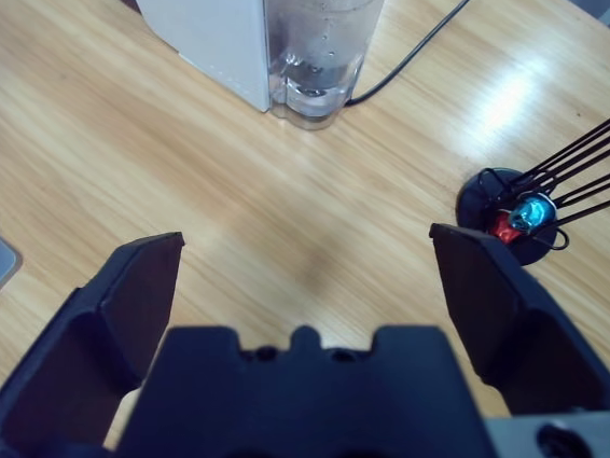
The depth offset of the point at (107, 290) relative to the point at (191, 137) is -28 centimeters.
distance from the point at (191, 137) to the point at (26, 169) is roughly 17 centimeters
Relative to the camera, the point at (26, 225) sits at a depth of 31 centimeters.
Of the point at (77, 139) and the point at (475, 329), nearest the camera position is the point at (475, 329).
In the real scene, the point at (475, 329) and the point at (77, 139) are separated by 41 centimeters, point to point.
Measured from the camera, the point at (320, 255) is 33 centimeters away.
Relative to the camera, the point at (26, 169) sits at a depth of 33 centimeters.
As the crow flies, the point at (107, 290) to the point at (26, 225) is 33 centimeters.
